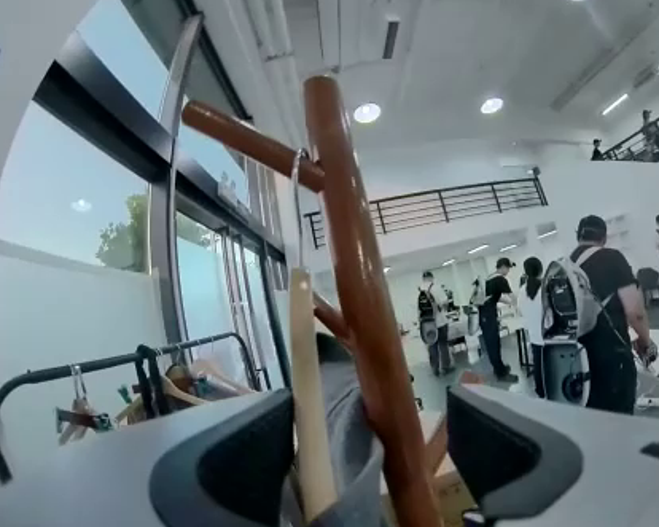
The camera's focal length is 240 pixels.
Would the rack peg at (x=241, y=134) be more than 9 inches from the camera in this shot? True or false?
false
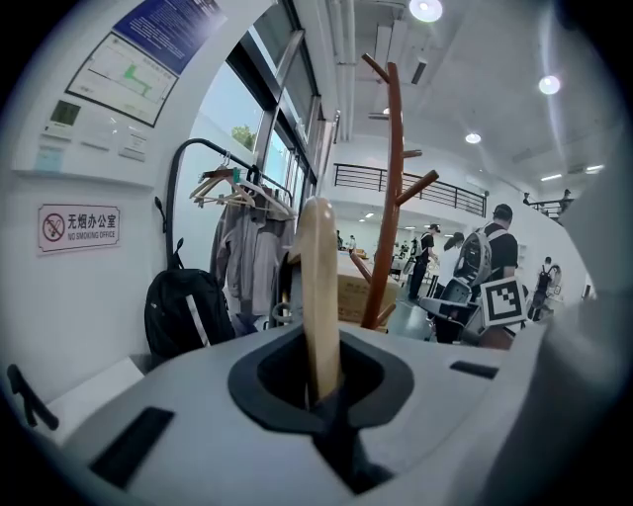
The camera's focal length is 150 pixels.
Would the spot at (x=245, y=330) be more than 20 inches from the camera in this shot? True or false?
true
